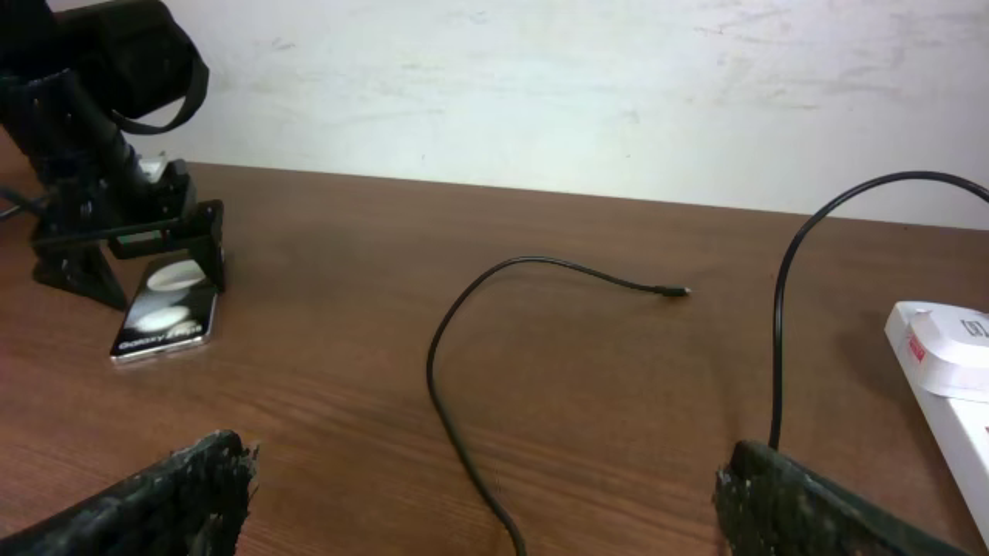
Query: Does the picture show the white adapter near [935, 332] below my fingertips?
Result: No.
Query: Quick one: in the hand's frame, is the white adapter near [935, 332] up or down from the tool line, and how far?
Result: It's 75 millimeters down.
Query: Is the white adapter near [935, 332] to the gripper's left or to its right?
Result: From what I can see, right.
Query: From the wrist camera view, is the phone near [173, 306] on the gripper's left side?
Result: yes
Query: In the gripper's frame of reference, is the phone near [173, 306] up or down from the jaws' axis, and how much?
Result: Go 133 millimeters down.
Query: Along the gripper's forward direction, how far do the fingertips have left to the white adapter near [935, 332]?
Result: 174 millimeters or so.
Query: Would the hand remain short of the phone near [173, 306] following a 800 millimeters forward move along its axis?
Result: no
